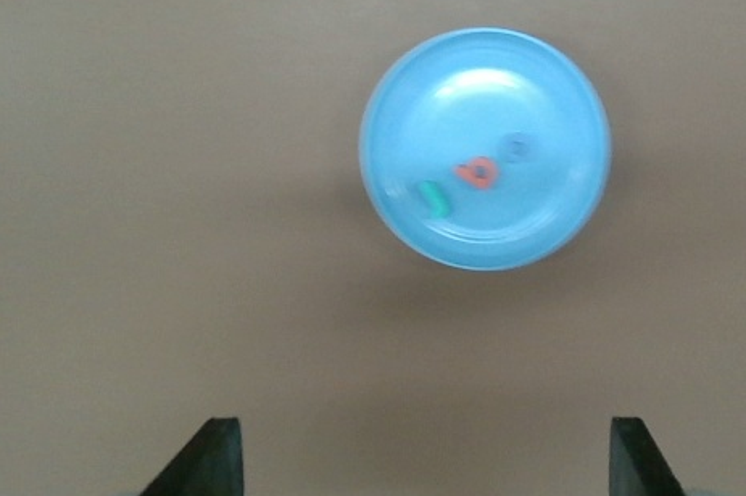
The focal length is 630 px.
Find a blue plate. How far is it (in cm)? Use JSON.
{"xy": [485, 139], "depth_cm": 52.2}
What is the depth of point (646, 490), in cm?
11.7
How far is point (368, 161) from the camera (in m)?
0.51
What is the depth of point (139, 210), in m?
0.53
